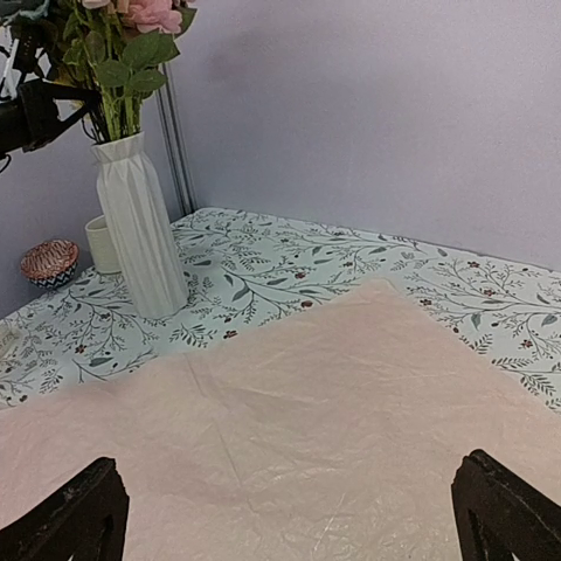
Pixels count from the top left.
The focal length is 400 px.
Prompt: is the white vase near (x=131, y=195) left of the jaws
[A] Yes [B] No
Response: [A]

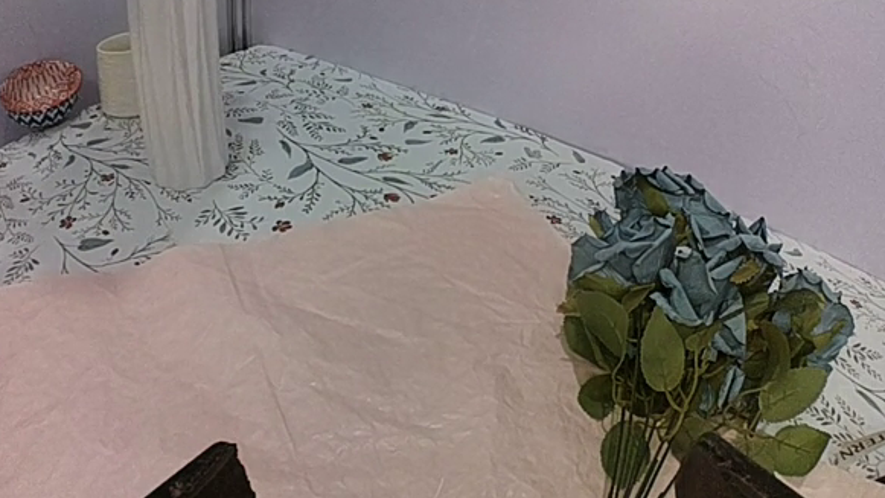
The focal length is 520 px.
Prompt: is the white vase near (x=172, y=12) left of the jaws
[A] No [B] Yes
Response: [B]

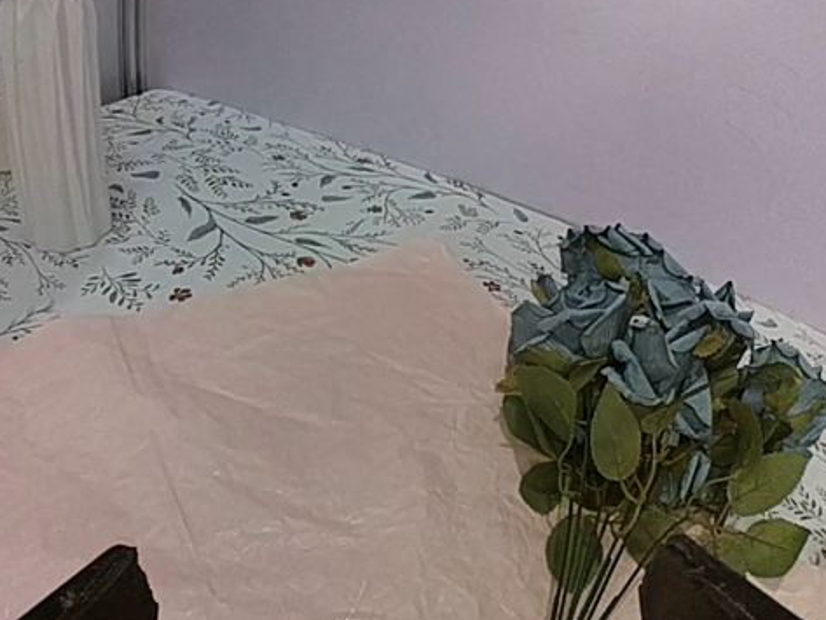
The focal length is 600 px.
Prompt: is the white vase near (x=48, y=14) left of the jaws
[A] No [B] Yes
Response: [B]

